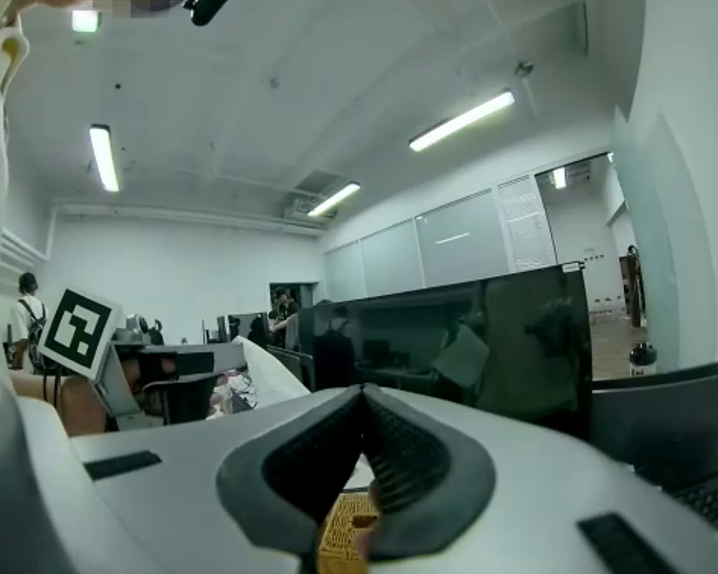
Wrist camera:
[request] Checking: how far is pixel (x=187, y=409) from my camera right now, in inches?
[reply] That's 7.1 inches.
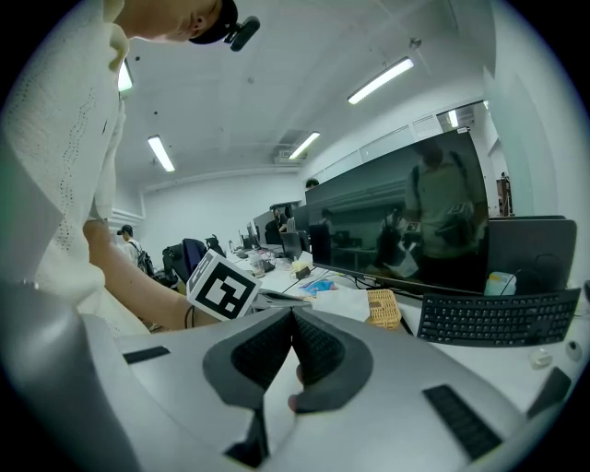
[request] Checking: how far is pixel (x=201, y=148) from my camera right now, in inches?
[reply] That's 106.7 inches.
